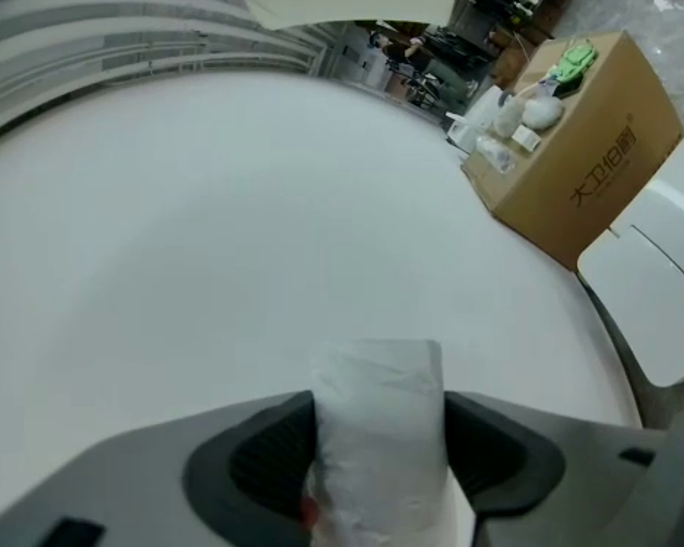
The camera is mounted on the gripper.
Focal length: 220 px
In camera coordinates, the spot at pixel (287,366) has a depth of 17.9 cm.
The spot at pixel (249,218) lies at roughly 28.0 cm from the camera.
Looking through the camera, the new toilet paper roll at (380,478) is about 5.8 cm away.
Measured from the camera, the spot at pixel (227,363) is 16.4 cm away.
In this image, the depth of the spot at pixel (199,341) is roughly 16.7 cm.
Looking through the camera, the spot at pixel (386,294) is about 27.5 cm away.
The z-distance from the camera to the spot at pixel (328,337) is 21.0 cm.
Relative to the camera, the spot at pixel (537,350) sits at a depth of 29.8 cm.
